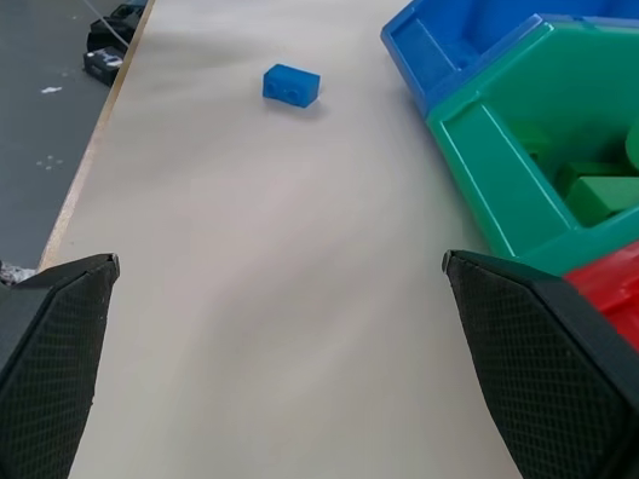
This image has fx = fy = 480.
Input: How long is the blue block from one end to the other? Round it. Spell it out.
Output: four centimetres
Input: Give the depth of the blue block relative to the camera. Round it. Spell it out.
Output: twenty-nine centimetres
